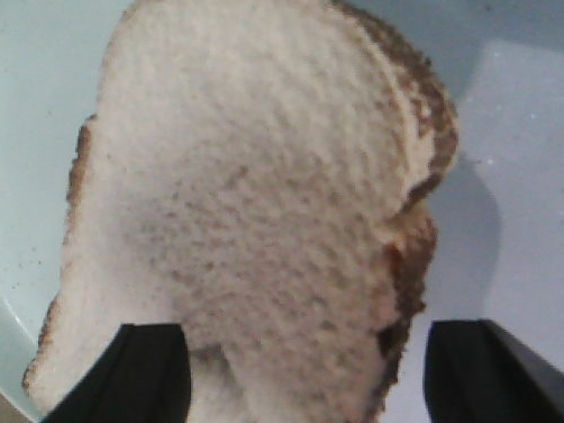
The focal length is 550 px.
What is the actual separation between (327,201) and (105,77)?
7.3cm

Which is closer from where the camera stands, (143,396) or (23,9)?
(143,396)

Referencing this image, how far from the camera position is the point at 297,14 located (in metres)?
0.112

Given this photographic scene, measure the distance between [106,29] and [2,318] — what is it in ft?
0.402

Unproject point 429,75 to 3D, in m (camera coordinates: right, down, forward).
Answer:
(0.030, -0.027, 0.111)

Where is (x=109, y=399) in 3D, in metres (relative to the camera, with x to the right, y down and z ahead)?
(-0.029, 0.031, 0.093)

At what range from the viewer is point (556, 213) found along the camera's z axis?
0.132 meters

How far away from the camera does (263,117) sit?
119 millimetres

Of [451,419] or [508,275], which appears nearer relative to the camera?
[451,419]

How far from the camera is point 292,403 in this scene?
0.400ft

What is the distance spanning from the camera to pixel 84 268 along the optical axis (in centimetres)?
15.9

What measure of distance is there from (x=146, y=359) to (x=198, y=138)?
52 mm

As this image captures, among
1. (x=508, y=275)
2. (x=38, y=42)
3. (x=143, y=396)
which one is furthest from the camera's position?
(x=38, y=42)

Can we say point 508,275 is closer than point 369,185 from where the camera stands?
No

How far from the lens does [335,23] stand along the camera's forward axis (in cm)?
10.8

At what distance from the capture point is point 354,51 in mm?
106

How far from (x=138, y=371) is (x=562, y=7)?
121mm

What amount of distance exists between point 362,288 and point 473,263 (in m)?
0.047

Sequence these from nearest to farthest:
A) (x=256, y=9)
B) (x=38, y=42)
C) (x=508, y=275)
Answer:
(x=256, y=9)
(x=508, y=275)
(x=38, y=42)

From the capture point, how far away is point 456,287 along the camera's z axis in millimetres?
146

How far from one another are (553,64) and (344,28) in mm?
56

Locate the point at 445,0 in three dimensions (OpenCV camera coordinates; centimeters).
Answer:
(4.1, -5.3, 14.0)

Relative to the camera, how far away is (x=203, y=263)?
0.133 meters
